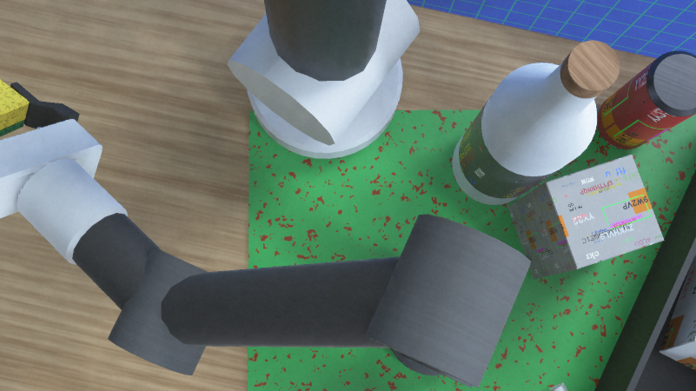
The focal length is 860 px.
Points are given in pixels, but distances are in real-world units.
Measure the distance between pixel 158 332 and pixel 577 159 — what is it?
1.456ft

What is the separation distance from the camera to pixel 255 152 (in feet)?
2.578

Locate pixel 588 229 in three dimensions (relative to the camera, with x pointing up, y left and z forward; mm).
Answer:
(-26, -181, 643)

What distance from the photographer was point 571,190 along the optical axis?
0.648 m

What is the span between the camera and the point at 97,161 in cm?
60.7

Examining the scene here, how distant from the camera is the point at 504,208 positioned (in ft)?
2.570

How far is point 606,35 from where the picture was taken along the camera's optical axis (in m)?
1.400

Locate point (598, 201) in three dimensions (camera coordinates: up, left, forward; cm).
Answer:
(-0.4, -18.9, 64.7)

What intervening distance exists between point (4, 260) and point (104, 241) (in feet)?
0.912

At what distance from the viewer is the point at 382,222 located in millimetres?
779

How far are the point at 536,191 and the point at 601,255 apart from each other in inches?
2.87

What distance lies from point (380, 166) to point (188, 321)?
0.329 meters

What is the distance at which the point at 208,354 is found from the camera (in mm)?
759

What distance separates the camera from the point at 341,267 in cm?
43.4

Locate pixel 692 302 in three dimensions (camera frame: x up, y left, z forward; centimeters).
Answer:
(-9.1, -29.3, 72.7)

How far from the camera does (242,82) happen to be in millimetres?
706

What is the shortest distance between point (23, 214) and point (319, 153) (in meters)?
0.276

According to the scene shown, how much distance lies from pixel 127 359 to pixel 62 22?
1.040 ft
